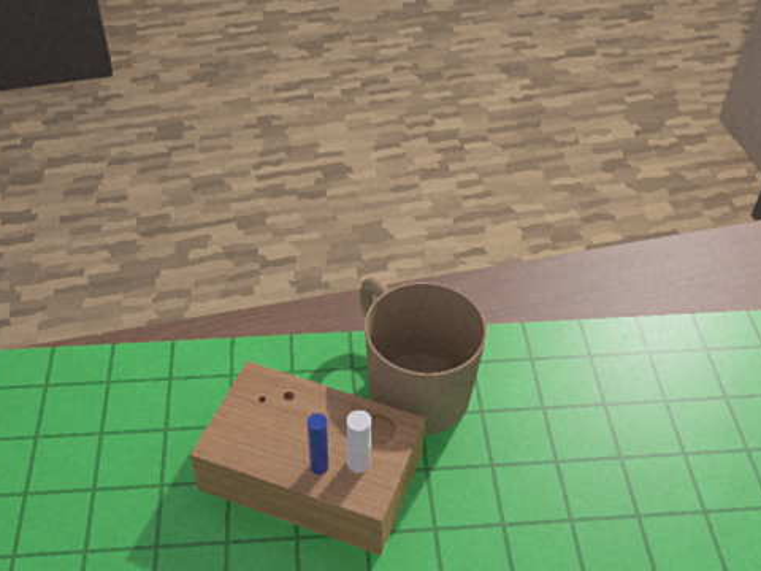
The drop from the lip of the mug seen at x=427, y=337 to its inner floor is 7.1 centimetres.
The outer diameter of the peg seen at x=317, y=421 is 1.2 centimetres.
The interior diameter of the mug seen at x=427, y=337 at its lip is 7.7 centimetres.
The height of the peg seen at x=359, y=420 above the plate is 4.6 centimetres.
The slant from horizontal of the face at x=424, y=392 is 87 deg.
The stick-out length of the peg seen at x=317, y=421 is 4.9 centimetres.
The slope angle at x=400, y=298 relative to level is 87 deg.
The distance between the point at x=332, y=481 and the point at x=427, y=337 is 15.0 centimetres.
